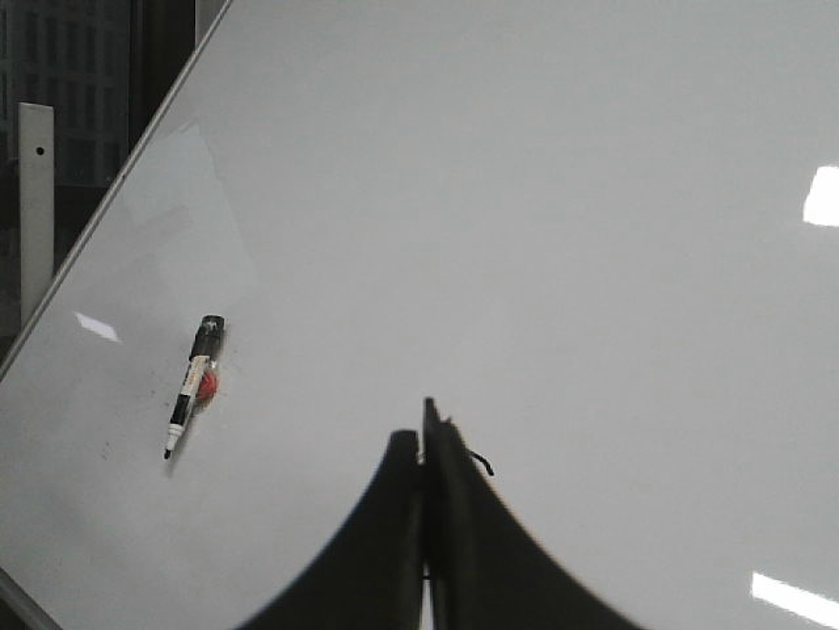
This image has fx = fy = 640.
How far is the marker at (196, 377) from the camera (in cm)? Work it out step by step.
Real span ≈ 11.9 cm
Endpoints: (180, 435), (215, 315)
Span in pixels = √((215 − 180)² + (435 − 315)²) = 125 px
Depth = focal length × real span ÷ span in pixels = 640 × 11.9 ÷ 125 = 60.9 cm
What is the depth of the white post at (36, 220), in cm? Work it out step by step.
Real span ≈ 24.7 cm
Endpoints: (35, 105), (38, 302)
Span in pixels = √((38 − 35)² + (302 − 105)²) = 197 px
Depth = focal length × real span ÷ span in pixels = 640 × 24.7 ÷ 197 = 80.2 cm
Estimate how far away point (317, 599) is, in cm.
6.6
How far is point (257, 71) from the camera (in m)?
0.817
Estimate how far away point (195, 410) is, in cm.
62.8
